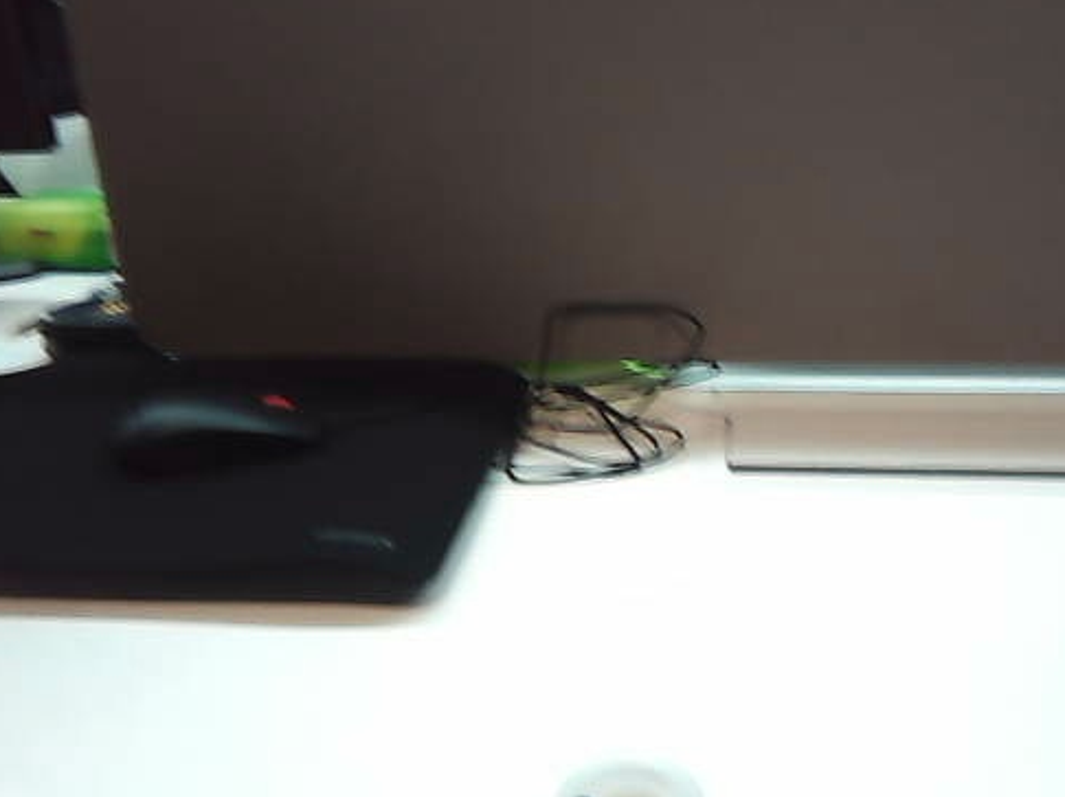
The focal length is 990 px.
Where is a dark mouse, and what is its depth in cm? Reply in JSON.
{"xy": [176, 433], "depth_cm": 52.1}
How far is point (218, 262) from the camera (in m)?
0.674
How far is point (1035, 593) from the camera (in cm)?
45.1
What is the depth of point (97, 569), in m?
0.444
